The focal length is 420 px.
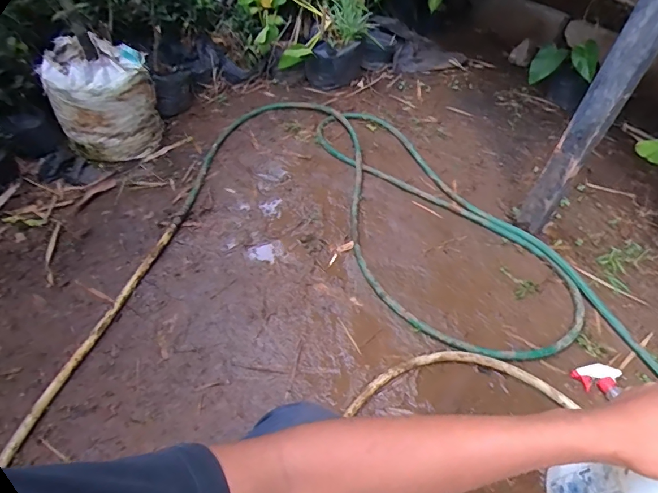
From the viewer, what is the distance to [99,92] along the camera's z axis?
4.434 feet

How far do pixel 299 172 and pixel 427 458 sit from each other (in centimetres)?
129.2

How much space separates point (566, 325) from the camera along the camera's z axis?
106.2cm

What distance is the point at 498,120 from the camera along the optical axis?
5.633 feet

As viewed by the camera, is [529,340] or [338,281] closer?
[529,340]

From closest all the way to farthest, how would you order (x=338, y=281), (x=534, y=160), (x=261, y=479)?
1. (x=261, y=479)
2. (x=338, y=281)
3. (x=534, y=160)

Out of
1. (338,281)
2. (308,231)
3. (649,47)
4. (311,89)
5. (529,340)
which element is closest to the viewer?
(649,47)

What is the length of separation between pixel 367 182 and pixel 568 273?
674 millimetres

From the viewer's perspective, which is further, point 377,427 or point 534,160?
point 534,160

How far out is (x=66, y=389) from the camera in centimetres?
97.1

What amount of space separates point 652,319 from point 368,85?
1388 mm

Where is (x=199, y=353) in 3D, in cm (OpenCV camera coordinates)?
(-31.7, 26.2, 103.4)

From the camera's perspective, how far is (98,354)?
1036 millimetres

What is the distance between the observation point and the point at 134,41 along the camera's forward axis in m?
1.696

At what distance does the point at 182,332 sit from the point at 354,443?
33.46 inches

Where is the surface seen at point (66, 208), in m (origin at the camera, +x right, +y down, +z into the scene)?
(-0.828, -0.118, 1.327)

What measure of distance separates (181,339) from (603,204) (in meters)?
1.372

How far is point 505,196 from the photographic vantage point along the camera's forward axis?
4.630 feet

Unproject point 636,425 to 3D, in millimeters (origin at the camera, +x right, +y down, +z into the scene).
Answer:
(244, 142, 334)

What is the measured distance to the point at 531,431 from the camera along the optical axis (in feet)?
1.109

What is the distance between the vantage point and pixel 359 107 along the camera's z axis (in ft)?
5.921

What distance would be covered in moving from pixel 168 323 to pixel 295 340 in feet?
1.099

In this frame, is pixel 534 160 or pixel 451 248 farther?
pixel 534 160
